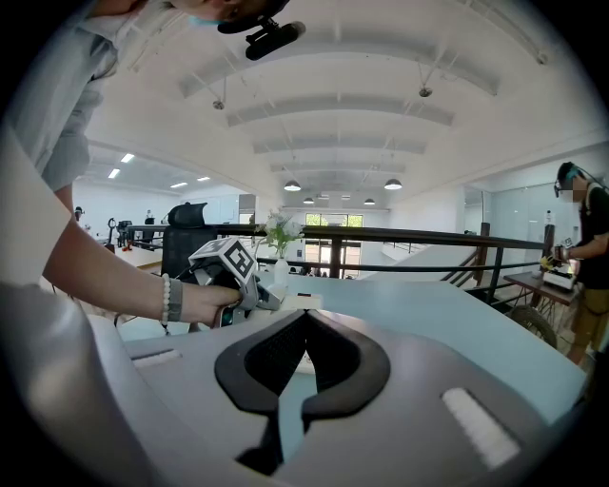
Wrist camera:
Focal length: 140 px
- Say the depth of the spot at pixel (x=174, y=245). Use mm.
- Roughly 736 millimetres.
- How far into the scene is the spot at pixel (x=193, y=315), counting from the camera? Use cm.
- I'd say 16.1 centimetres.
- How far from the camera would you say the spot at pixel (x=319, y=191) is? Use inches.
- Roughly 248.6 inches from the viewpoint.
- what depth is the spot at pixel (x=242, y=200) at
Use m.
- 5.593 metres or so.
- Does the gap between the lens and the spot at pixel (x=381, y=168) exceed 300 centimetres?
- yes
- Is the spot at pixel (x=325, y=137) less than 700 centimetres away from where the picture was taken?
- yes
